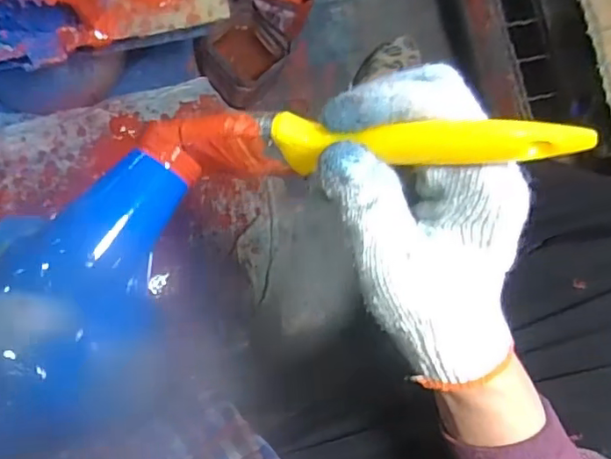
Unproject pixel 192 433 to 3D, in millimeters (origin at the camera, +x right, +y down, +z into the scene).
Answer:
(-91, 163, 421)

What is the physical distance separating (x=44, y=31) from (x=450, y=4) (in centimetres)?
55.4

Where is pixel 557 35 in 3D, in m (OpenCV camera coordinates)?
(0.265, -0.204, 0.727)

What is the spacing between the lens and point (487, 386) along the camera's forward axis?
0.898 ft

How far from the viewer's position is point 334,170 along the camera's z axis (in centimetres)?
23.8

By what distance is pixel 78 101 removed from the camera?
66.6 cm

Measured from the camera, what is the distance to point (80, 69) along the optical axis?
0.599 m

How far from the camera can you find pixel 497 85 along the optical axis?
764mm

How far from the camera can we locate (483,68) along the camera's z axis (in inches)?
30.53

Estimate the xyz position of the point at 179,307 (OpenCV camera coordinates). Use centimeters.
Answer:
(-16.3, 10.0, 68.5)

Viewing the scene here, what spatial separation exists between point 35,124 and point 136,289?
48.3cm

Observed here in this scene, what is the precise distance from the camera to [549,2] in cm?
74.0

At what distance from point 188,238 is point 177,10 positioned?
26.8 centimetres

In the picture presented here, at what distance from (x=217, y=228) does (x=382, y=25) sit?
0.371m

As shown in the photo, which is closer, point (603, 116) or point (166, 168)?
point (166, 168)

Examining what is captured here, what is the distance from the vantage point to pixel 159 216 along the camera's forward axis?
0.952 ft

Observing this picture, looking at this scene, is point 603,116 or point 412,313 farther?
point 603,116

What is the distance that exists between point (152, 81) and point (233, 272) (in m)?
0.266

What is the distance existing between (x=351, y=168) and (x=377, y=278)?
4.9cm

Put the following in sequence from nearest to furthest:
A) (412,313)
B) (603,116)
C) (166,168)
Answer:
(412,313), (166,168), (603,116)

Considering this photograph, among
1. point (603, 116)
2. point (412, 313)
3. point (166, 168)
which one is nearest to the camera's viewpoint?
point (412, 313)

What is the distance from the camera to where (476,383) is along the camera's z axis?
27.2 cm
